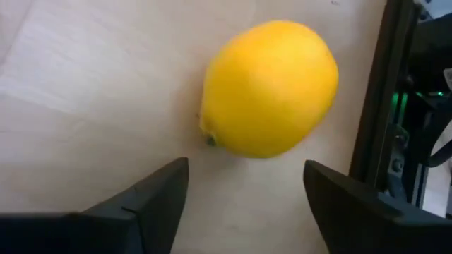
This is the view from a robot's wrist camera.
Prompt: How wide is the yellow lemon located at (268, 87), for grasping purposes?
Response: 5.7 centimeters

